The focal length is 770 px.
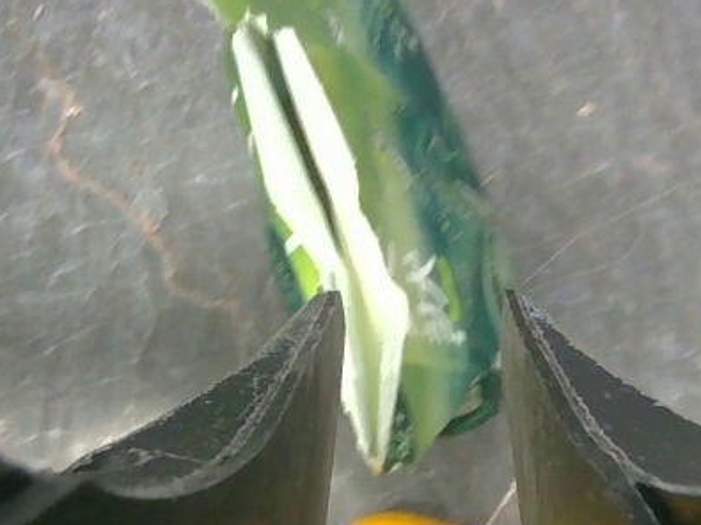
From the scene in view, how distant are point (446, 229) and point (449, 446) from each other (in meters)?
0.149

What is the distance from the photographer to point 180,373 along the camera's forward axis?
0.408 m

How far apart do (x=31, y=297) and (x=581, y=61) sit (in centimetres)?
35.2

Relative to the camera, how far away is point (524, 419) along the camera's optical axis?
0.372ft

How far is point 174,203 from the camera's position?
44.5 cm

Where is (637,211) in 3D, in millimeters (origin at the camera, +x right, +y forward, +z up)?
(168, 429, 29)

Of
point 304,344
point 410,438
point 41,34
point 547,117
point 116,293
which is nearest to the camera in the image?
point 304,344

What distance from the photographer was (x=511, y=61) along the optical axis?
474 millimetres

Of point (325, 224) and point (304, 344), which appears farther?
point (325, 224)

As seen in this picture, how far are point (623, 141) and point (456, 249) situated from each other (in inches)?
8.64

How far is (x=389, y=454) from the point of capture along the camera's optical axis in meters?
0.197

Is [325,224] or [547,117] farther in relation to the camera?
[547,117]

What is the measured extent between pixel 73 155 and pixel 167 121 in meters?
0.056

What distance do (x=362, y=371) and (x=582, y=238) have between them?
0.274 meters

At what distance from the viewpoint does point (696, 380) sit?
39.0 cm

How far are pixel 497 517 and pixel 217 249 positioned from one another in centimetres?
20.4

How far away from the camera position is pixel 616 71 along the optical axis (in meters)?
0.468

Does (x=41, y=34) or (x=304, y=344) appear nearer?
(x=304, y=344)

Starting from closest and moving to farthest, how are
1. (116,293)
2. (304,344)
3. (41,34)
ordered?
(304,344), (116,293), (41,34)

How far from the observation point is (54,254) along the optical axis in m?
0.437

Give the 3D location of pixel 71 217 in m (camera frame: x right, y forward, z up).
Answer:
(-0.154, 0.445, 0.026)

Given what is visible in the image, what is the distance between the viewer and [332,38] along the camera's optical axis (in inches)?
9.60

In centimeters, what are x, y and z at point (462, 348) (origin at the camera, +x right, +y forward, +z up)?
(3.8, 25.8, -2.9)
